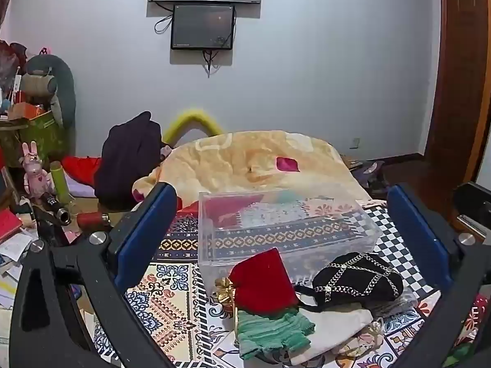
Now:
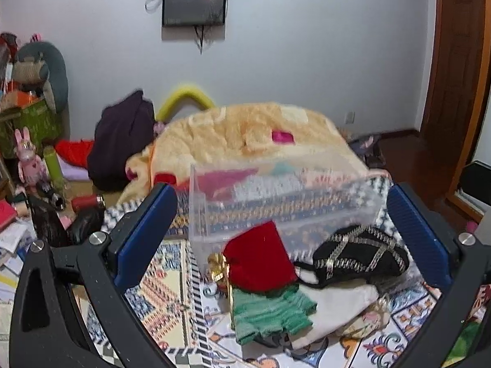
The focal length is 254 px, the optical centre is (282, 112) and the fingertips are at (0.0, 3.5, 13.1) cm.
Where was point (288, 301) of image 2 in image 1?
[289, 322]
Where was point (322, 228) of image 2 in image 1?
[323, 256]
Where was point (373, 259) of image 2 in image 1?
[369, 284]
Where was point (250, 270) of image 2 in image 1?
[254, 293]
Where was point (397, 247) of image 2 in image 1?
[392, 273]
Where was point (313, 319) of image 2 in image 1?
[311, 338]
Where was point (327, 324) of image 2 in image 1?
[324, 343]
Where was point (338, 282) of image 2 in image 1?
[336, 306]
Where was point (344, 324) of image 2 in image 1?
[340, 344]
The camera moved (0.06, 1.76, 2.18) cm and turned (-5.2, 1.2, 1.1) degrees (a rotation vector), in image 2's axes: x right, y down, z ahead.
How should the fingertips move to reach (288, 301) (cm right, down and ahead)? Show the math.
Match in image 1: (289, 322)
Lens distortion: too large to triangulate
Estimated depth ≈ 19.2 cm
Right of the camera ≈ 0.6 cm
Down from the camera ≈ 18.0 cm
Offset = (right, down, depth) − fingertips = (0.6, 18.0, 19.2) − (0.0, 3.5, 13.1) = (0.6, 14.5, 6.1) cm
If I closed now, would that point be between the fingertips? no
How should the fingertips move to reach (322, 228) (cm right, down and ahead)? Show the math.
Match in image 1: (323, 256)
Lens distortion: too large to triangulate
Estimated depth ≈ 29.3 cm
Right of the camera ≈ 4.9 cm
Down from the camera ≈ 14.7 cm
Offset = (right, down, depth) − fingertips = (4.9, 14.7, 29.3) − (0.0, 3.5, 13.1) = (4.9, 11.2, 16.2) cm
If I closed now, would that point be between the fingertips? no
